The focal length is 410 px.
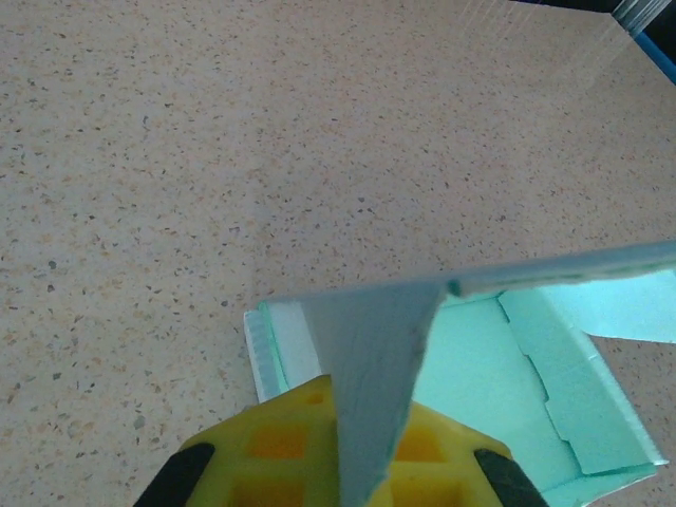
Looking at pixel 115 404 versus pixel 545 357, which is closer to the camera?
pixel 115 404

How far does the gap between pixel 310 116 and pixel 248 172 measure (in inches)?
2.78

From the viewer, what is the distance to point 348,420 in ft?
0.22

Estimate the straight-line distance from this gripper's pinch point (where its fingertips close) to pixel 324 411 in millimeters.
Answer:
20

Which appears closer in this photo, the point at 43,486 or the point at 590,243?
the point at 43,486

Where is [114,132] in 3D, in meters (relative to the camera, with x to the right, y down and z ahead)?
(-0.128, -0.069, 0.233)

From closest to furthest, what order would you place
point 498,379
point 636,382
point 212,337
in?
point 212,337
point 498,379
point 636,382

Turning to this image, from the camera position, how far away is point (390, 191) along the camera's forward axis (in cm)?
27.6

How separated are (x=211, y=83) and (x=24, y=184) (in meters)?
0.13

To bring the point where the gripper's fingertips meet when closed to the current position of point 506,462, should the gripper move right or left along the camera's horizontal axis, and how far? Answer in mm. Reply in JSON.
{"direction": "right", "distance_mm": 23}

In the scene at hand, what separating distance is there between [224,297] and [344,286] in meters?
0.07

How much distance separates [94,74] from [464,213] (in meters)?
0.25

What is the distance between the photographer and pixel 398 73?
1.135 feet

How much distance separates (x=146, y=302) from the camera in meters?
0.19

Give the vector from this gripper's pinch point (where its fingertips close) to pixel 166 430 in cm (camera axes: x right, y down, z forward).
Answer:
(-7.3, 4.0, 7.7)

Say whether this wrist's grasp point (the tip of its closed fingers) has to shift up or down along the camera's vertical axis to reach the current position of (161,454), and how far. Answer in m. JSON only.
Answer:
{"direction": "down", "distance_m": 0.048}

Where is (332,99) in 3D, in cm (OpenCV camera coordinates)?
(-0.4, -11.3, 30.3)

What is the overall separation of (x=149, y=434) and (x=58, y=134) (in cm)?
16.7

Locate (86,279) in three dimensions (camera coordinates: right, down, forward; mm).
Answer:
(-117, 12, 190)

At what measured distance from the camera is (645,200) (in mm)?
366

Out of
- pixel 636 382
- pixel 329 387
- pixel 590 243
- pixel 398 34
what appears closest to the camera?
pixel 329 387

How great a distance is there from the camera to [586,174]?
357 millimetres

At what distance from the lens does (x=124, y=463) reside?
0.16m

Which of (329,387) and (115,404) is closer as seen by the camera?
(329,387)

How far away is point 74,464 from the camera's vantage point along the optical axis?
0.511 feet

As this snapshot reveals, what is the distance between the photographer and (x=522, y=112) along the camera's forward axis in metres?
0.38

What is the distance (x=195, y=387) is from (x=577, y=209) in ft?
1.01
